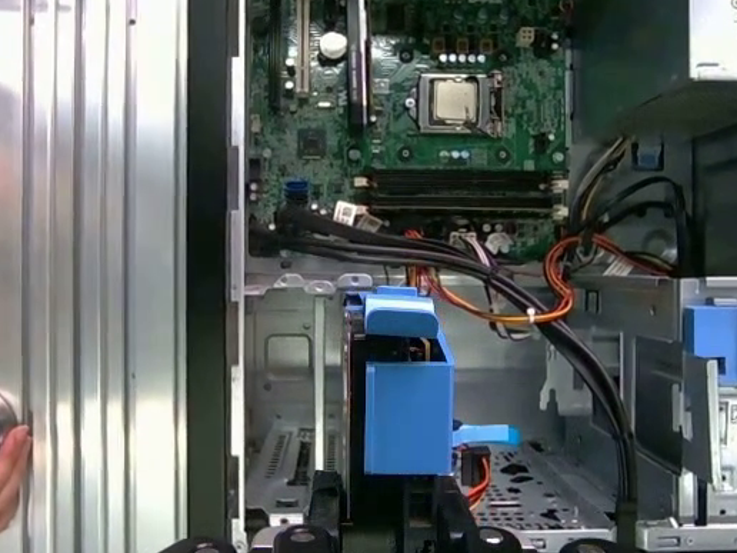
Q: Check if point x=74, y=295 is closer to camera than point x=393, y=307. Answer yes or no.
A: No.
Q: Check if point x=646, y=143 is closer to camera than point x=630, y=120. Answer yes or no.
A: No.
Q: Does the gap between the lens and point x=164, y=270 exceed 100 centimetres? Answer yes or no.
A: No.
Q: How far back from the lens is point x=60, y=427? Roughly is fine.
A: Around 43 centimetres.
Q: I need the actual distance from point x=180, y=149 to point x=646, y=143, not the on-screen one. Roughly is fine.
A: Around 36 centimetres.
